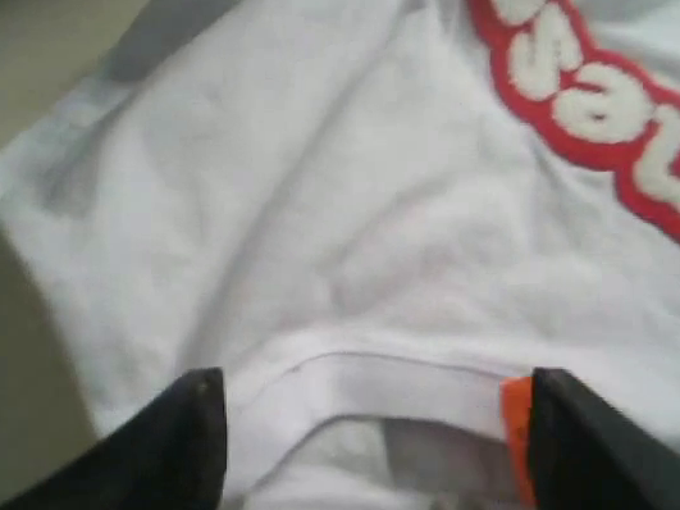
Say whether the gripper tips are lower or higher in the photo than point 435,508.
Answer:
The gripper tips are higher in the photo.
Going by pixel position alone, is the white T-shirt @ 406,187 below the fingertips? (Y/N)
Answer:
N.
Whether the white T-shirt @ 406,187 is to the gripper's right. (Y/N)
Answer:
Y
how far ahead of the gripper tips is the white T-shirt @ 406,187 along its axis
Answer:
13.0 centimetres more.
